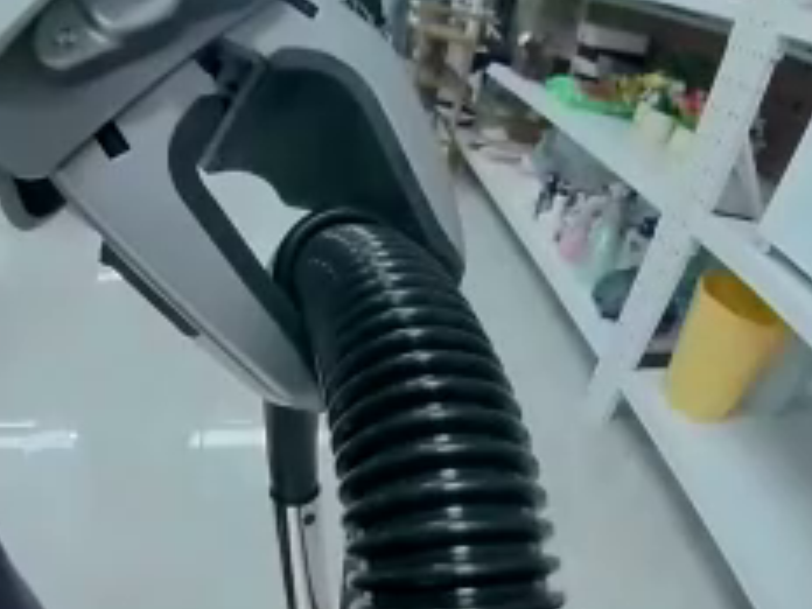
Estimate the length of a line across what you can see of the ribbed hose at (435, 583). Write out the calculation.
True span ≈ 4.2 cm
Edges: (353, 594), (554, 569)
Span in pixels = √((554 - 353)² + (594 - 569)²) = 203 px
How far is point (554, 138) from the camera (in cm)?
214.6
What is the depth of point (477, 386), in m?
0.117
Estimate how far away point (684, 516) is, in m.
1.151
